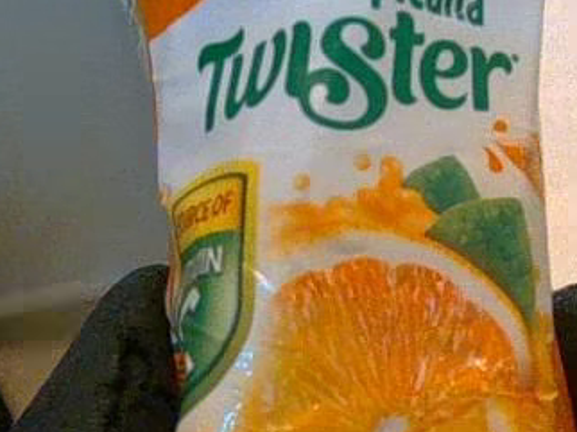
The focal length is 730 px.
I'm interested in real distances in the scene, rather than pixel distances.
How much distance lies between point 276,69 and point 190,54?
0.010 m

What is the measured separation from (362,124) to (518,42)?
21mm

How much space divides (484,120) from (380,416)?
0.100 feet

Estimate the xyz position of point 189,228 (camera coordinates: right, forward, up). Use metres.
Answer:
(-0.010, 0.072, -0.001)

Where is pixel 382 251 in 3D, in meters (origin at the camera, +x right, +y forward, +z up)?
(0.009, 0.066, -0.003)

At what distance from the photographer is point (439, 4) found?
0.233 feet

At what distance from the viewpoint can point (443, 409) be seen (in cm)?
6.3

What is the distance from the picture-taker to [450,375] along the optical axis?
64mm

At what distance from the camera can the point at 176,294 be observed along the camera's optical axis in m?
0.074

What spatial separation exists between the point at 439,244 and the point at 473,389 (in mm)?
14

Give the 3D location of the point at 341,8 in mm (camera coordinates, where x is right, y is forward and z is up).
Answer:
(5, 69, 19)

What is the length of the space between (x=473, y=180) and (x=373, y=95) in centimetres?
1.3

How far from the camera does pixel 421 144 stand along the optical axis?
2.70 inches

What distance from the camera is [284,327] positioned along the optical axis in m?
0.065

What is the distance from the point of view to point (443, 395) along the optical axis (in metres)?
0.064

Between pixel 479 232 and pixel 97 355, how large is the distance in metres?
0.040

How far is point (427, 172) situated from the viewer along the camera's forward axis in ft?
0.224

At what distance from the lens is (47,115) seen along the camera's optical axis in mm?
852
